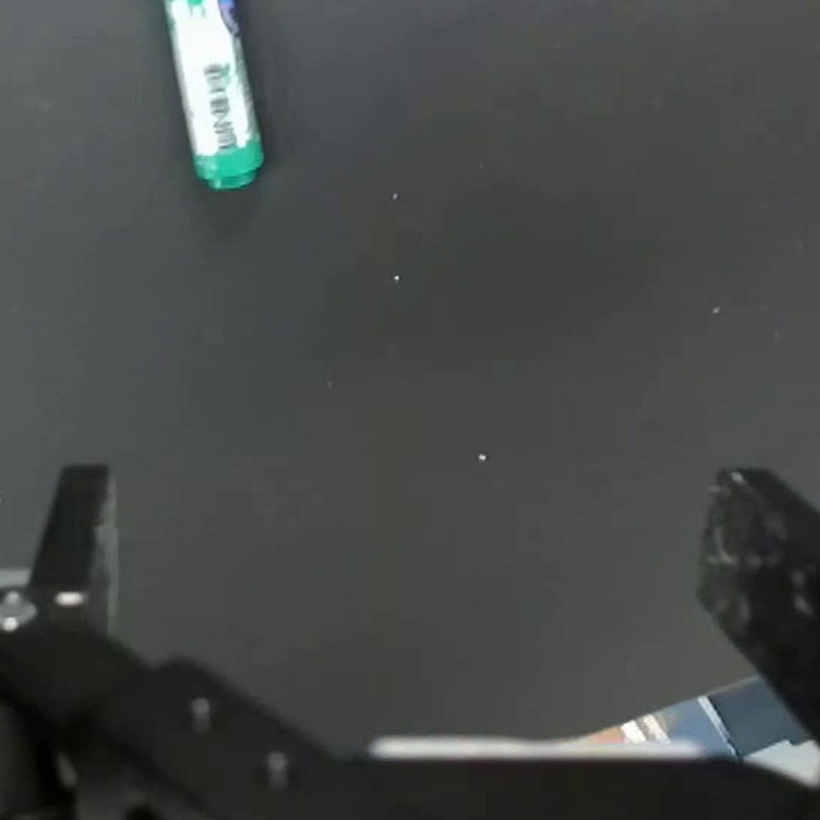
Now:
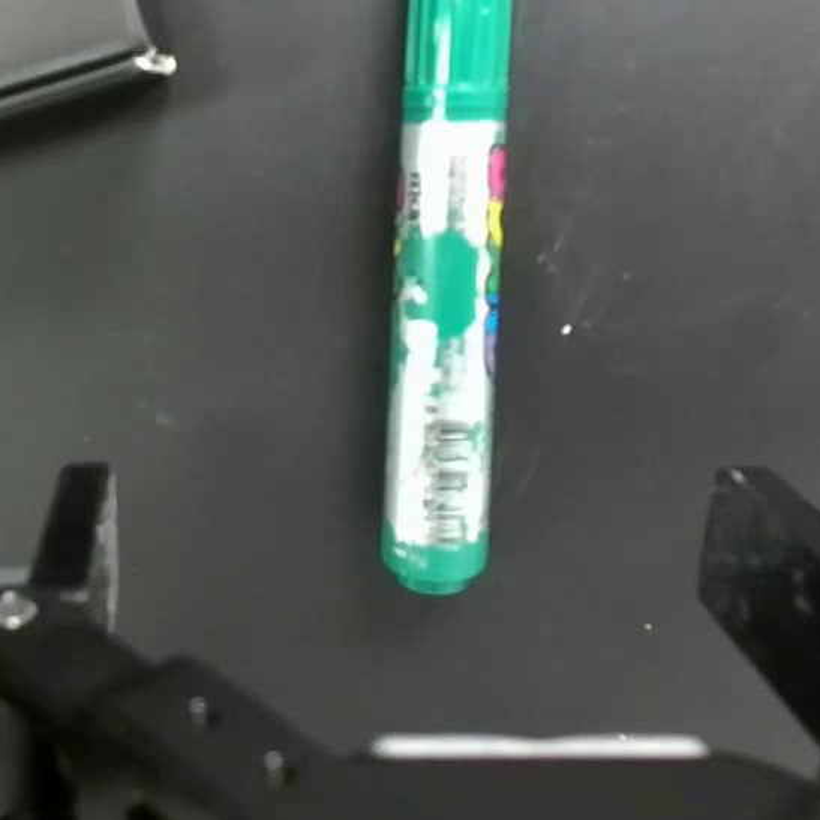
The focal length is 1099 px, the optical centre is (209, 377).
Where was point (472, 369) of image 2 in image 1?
[215, 25]
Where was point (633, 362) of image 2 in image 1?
[341, 7]
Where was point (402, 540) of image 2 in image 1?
[202, 155]
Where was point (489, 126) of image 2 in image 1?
out of view
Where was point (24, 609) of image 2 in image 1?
on the gripper
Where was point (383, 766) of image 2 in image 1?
on the gripper
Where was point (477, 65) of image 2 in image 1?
out of view
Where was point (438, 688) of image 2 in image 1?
[268, 264]
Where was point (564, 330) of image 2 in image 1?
out of view
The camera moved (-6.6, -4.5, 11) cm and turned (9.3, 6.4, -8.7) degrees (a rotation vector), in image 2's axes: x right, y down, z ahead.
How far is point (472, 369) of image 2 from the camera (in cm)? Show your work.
In image 1: (215, 25)
Lens distortion: small
Without the rotation = (215, 25) rotated by (-9.3, -6.4, 8.7) degrees = (132, 208)
Disparity in x = 132 - 472 = -340 px
Pixels from centre = 132 - 209 = -77 px
Depth = (focal length * move right - pixels from centre * move ahead) / disparity = (1099 * (-6.6) - (-77) * 11) / (-340) = (-7253.4 - (-847)) / (-340) = -6406.4 / (-340) = 18.8 cm
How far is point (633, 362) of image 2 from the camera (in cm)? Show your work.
In image 1: (341, 7)
Lens distortion: small
Without the rotation = (341, 7) rotated by (-9.3, -6.4, 8.7) degrees = (254, 213)
Disparity in x = 254 - 633 = -379 px
Pixels from centre = 254 - 209 = 45 px
Depth = (focal length * move right - pixels from centre * move ahead) / disparity = (1099 * (-6.6) - 45 * 11) / (-379) = (-7253.4 - 495) / (-379) = -7748.4 / (-379) = 20.4 cm
